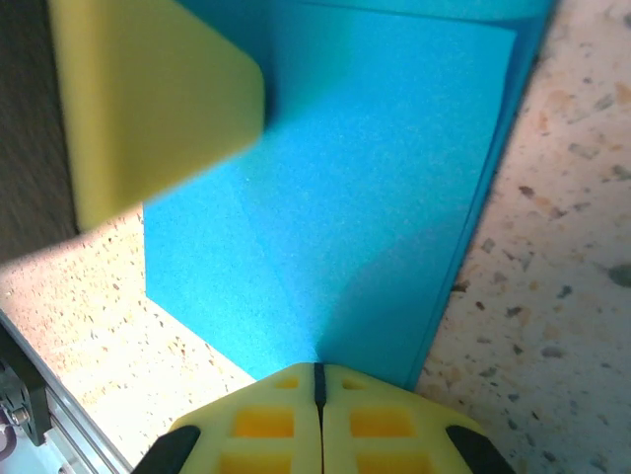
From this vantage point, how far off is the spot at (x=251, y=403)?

About 7.1 cm

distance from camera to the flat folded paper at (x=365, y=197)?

About 7.2 cm

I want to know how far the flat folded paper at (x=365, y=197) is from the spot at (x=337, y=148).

About 1.1 cm

